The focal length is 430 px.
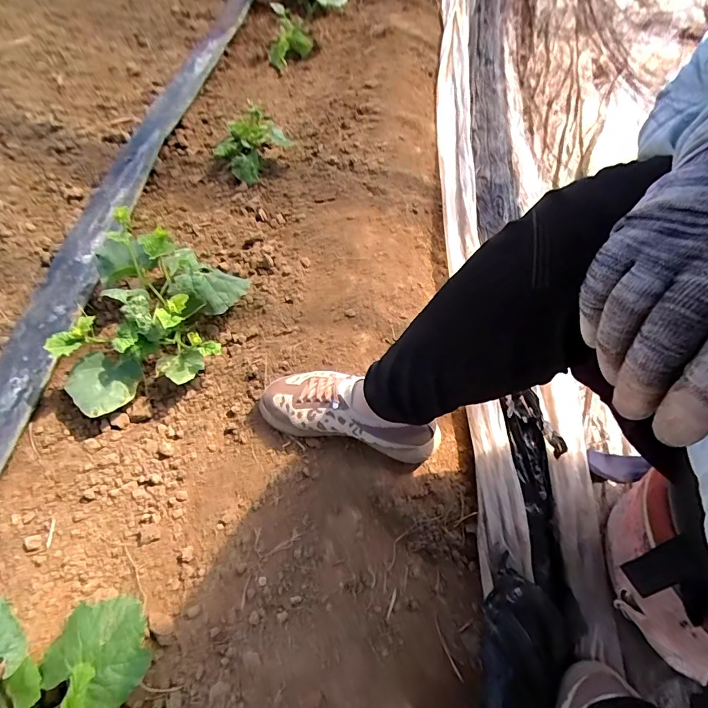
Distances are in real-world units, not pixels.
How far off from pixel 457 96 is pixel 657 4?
3.014 feet

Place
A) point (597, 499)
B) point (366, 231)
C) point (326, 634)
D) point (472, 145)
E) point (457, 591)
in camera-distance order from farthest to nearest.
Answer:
1. point (472, 145)
2. point (366, 231)
3. point (597, 499)
4. point (457, 591)
5. point (326, 634)

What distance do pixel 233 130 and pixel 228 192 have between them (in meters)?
0.12

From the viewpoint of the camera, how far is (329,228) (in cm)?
81.4

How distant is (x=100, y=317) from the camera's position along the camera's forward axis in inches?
29.38

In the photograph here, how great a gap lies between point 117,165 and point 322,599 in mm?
915

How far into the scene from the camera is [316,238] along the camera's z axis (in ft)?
2.64

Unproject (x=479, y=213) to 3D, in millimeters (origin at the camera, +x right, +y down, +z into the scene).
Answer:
(255, -285, 867)

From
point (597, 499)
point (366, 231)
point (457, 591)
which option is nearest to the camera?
point (457, 591)

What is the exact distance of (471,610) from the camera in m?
0.52

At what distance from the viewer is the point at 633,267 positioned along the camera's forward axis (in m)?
0.19

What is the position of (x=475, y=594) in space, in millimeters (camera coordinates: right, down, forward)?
(153, 304, 539)

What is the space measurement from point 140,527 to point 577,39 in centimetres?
165.9

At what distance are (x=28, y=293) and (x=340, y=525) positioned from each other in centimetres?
68.7

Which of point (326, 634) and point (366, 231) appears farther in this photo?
point (366, 231)

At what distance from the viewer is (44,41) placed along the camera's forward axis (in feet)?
3.78

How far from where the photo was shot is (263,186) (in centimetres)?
89.1

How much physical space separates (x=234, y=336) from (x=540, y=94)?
1057 mm

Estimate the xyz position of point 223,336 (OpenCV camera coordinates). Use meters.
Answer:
(-0.218, -0.030, 0.711)

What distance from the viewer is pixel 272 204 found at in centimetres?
87.3

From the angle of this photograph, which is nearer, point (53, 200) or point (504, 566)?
point (504, 566)

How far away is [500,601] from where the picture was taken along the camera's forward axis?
496mm

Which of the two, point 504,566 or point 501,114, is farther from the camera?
point 501,114
